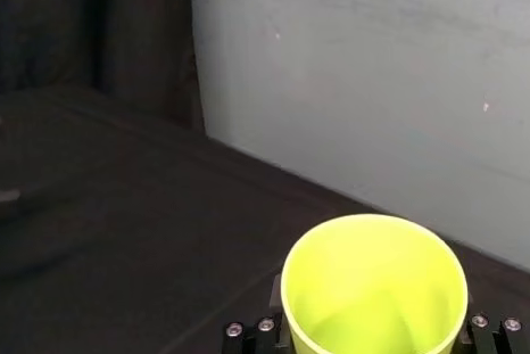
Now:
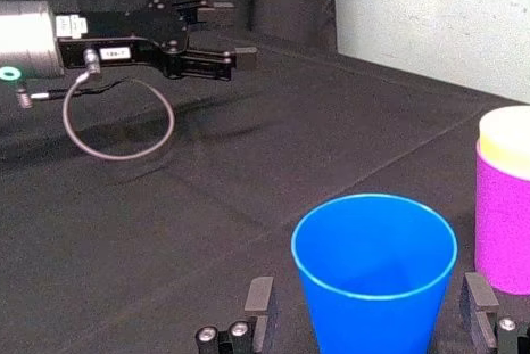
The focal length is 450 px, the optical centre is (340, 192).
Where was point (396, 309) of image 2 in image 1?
moved
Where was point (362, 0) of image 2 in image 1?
[230, 50]
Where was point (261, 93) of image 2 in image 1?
[75, 199]
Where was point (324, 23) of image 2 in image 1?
[186, 77]
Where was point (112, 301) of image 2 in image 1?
out of view
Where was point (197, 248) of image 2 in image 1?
out of view
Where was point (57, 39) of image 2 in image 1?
out of view
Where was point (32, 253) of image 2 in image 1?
out of view
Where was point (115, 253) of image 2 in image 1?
out of view
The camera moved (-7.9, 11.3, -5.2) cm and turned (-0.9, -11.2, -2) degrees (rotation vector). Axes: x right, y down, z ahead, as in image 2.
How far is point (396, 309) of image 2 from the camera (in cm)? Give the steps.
In image 1: it moved, so can't triangulate
Estimated depth ≈ 14.8 cm
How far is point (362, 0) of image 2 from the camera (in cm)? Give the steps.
In image 1: (230, 50)
Lens distortion: small
Corrected for the turn = (230, 50) rotated by (0.9, 11.2, 2) degrees = (325, 44)
Shift in y = 44 − 0 = 44 px
Pixels from centre = 44 − 192 = -148 px
Depth = (focal length × move down − pixels from centre × move ahead) / shift = (450 × 11.3 − (-148) × (-5.2)) / 44 = (5085 − 769.6) / 44 = 4315.4 / 44 = 98.1 cm
